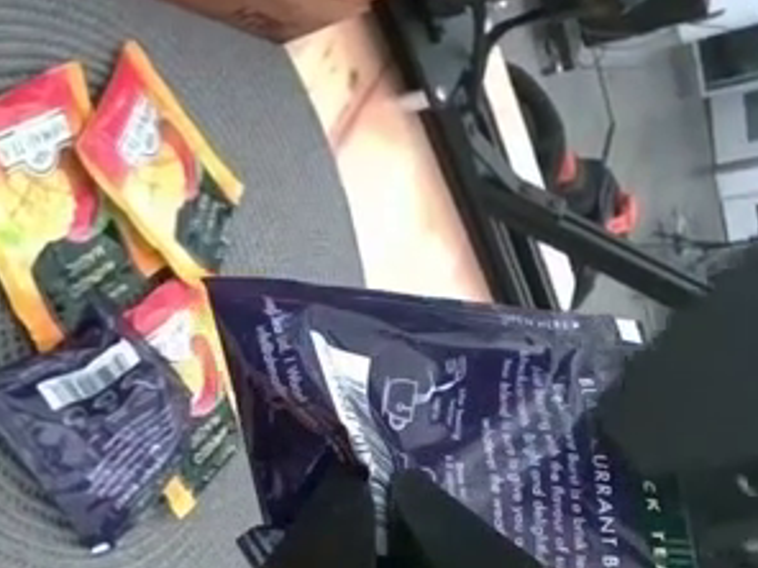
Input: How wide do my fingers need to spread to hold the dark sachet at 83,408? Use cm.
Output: approx. 5.8 cm
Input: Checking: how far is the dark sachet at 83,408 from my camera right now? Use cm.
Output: approx. 25.6 cm
